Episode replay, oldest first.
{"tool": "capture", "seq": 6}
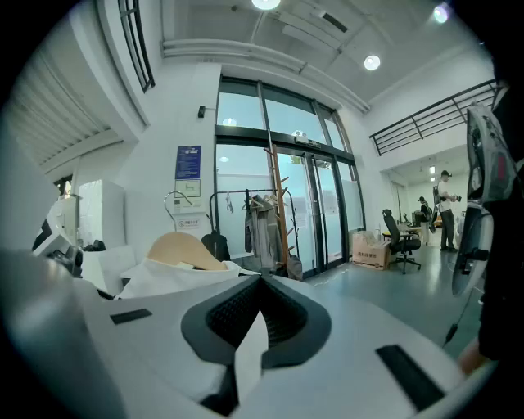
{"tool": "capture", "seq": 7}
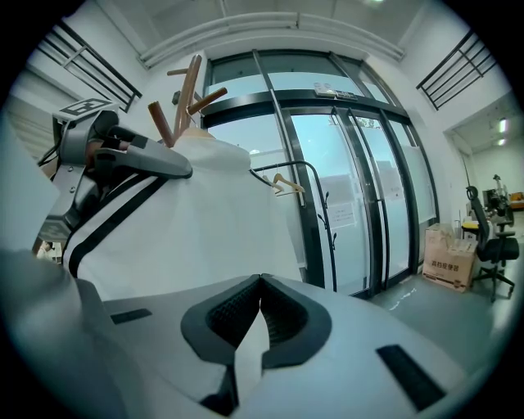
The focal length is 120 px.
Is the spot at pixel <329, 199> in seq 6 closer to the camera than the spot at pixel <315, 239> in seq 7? no
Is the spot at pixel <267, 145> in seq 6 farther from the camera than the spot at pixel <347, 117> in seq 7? yes
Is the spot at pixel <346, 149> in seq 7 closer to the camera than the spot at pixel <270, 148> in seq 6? yes
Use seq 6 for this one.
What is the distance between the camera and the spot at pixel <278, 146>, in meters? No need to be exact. 2.1 m
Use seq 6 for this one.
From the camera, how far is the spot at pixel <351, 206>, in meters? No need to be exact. 2.7 m
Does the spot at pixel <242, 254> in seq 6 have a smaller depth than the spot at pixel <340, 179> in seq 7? no
